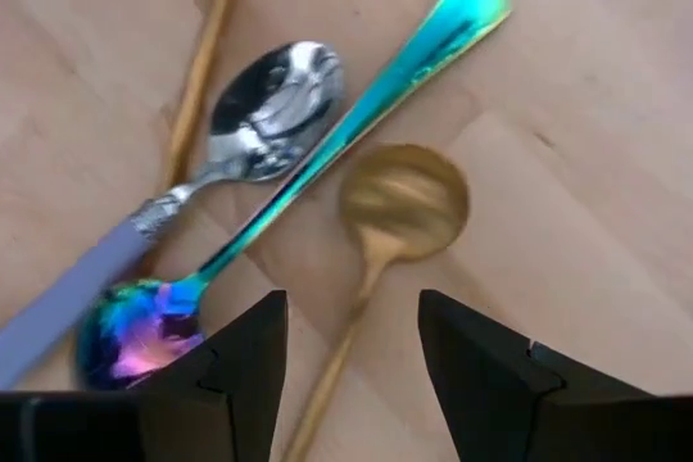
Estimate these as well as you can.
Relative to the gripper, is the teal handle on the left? nope
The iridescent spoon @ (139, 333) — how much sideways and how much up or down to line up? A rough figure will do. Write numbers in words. seven centimetres left, then two centimetres down
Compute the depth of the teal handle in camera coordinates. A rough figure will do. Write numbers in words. thirteen centimetres
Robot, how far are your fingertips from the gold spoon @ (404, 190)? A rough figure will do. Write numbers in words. four centimetres
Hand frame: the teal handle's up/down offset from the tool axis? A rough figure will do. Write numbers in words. seven centimetres up
